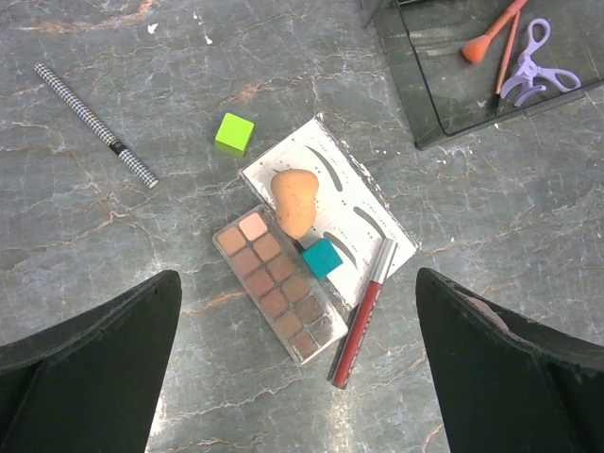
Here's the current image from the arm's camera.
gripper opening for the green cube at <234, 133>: 2.5 cm
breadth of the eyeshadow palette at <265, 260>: 5.1 cm
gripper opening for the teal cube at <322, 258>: 2.5 cm
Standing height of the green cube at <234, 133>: 2.5 cm
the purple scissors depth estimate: 39.0 cm
